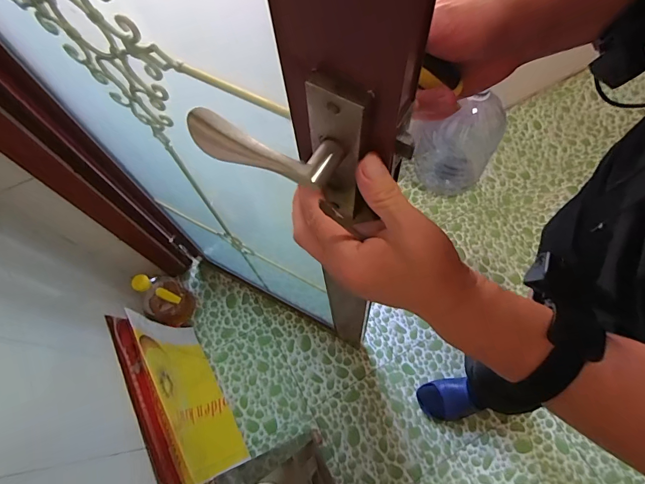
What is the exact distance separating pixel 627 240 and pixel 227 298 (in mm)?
1071

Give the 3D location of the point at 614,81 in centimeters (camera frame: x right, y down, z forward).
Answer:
(23.8, -13.1, 29.8)

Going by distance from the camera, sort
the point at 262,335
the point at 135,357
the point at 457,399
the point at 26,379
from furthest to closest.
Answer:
the point at 262,335, the point at 457,399, the point at 135,357, the point at 26,379

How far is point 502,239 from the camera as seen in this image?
1.240 metres

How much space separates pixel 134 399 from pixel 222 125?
0.793 m

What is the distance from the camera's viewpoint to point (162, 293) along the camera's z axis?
1.074 m

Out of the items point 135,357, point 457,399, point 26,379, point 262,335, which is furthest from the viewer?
point 262,335

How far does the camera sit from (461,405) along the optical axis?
3.406 ft

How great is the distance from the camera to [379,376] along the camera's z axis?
110.9cm

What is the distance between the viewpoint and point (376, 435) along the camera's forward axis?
104.6 cm

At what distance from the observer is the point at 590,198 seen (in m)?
0.601

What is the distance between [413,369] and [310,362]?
1.001ft

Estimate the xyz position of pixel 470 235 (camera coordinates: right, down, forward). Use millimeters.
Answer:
(501, -21, 1259)

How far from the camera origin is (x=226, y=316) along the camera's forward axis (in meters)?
1.211

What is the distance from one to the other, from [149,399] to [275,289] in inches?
18.73

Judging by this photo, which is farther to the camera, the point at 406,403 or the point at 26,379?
the point at 406,403

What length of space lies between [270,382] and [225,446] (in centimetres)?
20.0

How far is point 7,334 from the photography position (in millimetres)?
747

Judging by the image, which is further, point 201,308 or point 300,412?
point 201,308

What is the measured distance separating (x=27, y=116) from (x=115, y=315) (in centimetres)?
46.6

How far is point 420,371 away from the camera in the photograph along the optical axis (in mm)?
1103

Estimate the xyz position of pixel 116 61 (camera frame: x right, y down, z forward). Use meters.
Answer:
(-0.203, -0.178, 0.383)

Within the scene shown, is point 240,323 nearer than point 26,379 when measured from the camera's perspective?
No
